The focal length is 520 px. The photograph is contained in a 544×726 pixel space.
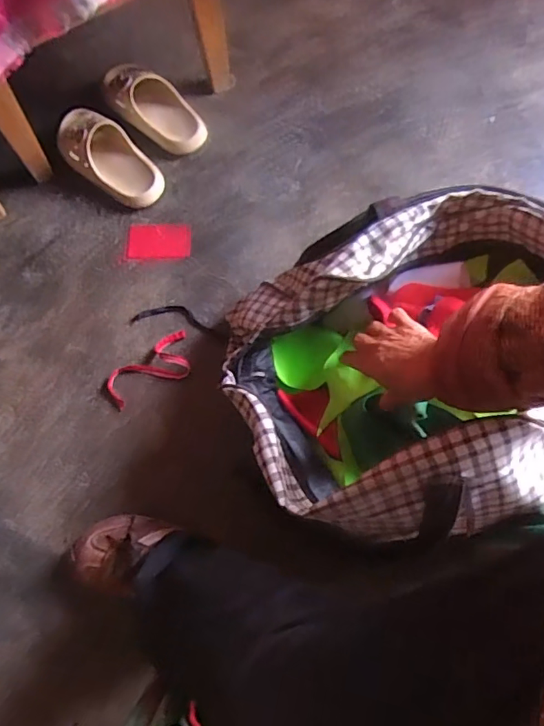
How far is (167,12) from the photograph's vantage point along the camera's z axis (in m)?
0.878

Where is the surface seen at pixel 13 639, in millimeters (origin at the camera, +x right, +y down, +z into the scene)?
(-324, 345, 646)

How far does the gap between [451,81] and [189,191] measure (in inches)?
19.19

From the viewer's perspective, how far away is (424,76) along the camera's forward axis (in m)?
0.889

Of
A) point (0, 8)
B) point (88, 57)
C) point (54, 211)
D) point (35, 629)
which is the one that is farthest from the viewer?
point (88, 57)

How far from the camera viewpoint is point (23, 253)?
32.56 inches

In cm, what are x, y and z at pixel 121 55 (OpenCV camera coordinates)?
(-28.8, -58.9, 99.4)

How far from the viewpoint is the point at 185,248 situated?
815 millimetres

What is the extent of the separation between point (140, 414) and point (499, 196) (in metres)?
0.545

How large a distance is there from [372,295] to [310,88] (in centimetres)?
45.5

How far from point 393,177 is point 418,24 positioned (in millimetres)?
336

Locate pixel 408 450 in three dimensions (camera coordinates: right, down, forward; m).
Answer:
(0.130, 0.083, 0.493)

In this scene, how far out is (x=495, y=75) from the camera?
89.6cm

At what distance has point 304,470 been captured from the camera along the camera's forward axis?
0.612 m

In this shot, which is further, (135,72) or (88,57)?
(88,57)

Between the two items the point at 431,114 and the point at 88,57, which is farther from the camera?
the point at 88,57

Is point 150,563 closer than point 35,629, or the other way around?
point 150,563

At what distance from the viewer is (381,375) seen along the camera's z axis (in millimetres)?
543

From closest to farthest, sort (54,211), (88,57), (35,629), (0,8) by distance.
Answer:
(0,8)
(35,629)
(54,211)
(88,57)

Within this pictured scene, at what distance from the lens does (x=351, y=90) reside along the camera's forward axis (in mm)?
907

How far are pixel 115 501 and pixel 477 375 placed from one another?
1.627 feet

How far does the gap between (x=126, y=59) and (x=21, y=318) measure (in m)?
0.566

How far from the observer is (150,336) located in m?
0.783
